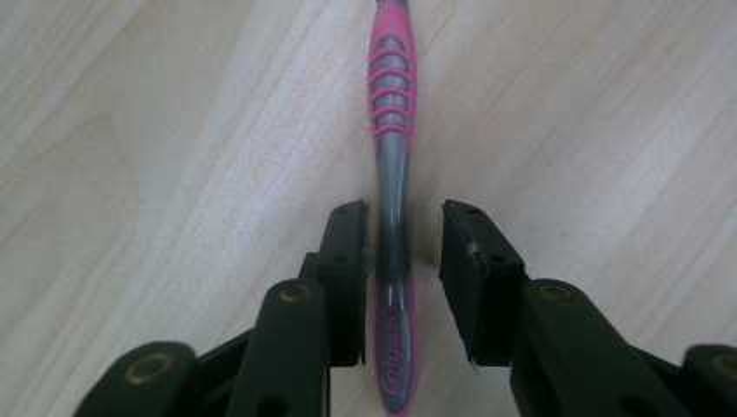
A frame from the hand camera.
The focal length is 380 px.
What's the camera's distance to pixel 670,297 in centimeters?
11.8cm.
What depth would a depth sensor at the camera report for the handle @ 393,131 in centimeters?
8.6cm.
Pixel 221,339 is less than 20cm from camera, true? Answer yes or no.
Yes.
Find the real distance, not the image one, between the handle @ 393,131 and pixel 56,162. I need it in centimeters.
9.9cm.
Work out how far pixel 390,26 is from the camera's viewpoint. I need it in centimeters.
8.6cm.
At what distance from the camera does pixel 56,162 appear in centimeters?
10.8cm.
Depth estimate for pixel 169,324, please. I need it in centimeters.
11.3cm.
